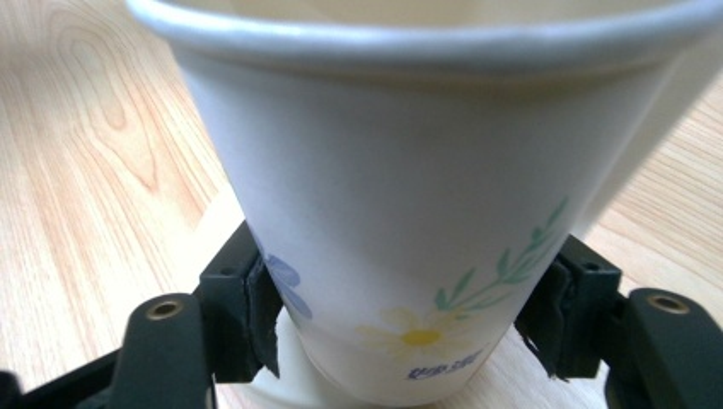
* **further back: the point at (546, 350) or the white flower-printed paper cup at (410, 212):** point at (546, 350)
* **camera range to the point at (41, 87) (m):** 0.21
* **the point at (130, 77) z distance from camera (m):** 0.21
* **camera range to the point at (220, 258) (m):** 0.08
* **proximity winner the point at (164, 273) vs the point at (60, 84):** point at (164, 273)
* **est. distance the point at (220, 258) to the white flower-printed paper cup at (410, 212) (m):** 0.05
